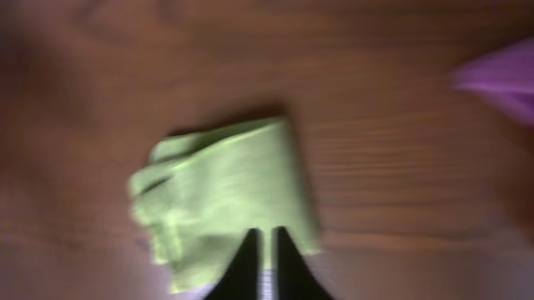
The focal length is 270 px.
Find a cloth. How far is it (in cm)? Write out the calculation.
Position in the image: (225, 192)
Edge pixels: (141, 225), (304, 179)
Size in pixels = √((304 - 141)² + (225 - 179)²) = 169 px
Physical size ≈ 17.4 cm
Distance from the camera = focal length × physical size / size in pixels = 270 × 17.4 / 169 = 27.8 cm
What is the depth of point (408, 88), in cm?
23.7
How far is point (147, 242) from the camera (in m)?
0.283
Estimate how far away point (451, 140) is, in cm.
23.7
